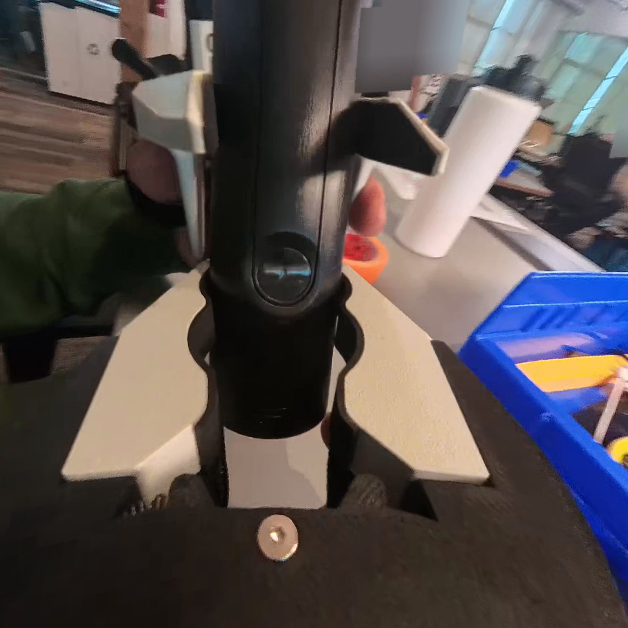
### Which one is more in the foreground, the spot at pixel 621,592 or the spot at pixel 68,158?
spot at pixel 621,592

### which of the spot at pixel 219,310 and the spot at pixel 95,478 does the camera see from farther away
spot at pixel 219,310

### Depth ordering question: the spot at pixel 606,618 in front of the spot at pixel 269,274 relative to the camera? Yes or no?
Yes.

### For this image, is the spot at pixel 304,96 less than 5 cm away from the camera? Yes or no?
No.

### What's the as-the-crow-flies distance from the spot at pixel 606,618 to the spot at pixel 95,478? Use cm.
7.8

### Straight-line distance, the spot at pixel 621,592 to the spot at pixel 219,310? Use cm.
25.9

